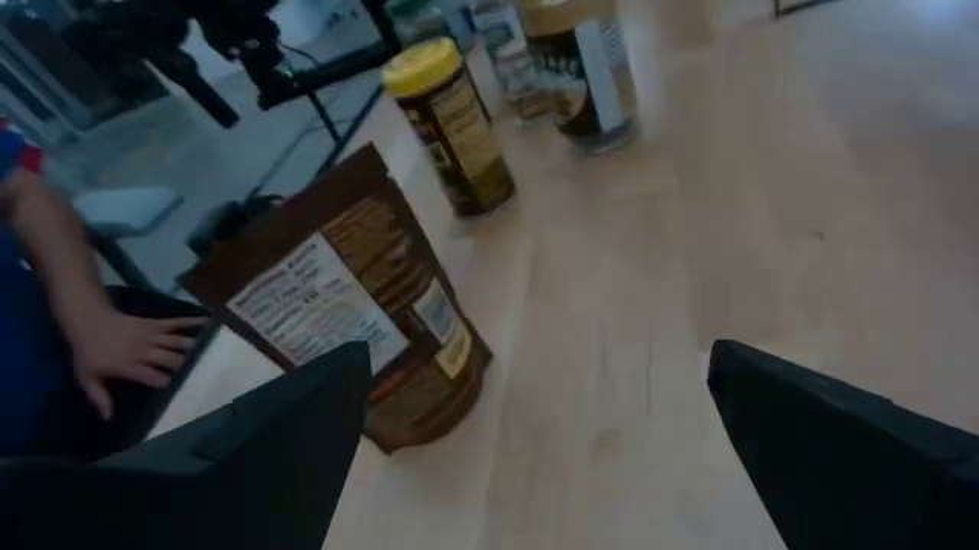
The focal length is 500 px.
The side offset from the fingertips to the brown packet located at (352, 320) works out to 64 mm to the left.
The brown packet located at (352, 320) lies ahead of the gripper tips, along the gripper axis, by 75 mm.
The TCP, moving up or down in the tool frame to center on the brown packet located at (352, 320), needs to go 26 mm down.
